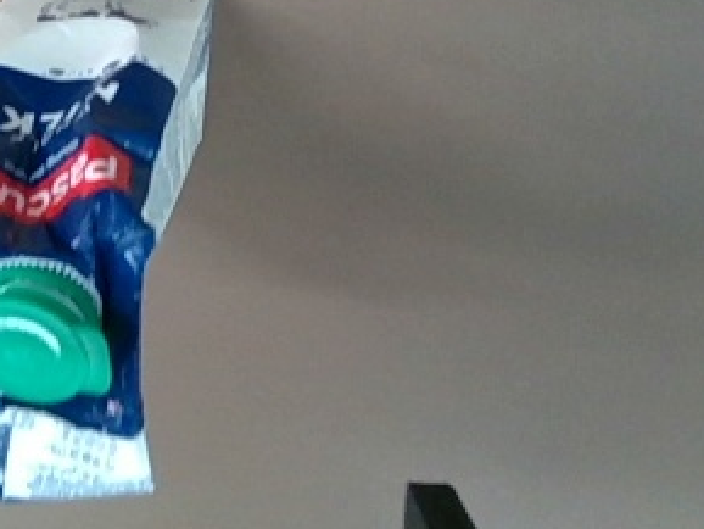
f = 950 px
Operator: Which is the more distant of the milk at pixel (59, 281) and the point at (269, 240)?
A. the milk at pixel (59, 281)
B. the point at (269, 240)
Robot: B
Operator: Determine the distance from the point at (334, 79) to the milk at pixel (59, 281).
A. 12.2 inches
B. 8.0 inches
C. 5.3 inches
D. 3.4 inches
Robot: B
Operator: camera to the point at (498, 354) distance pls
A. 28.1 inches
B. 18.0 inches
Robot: B
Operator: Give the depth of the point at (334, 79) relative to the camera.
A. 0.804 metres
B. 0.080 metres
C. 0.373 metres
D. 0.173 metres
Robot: C
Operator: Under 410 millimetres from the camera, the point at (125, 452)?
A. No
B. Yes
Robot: B
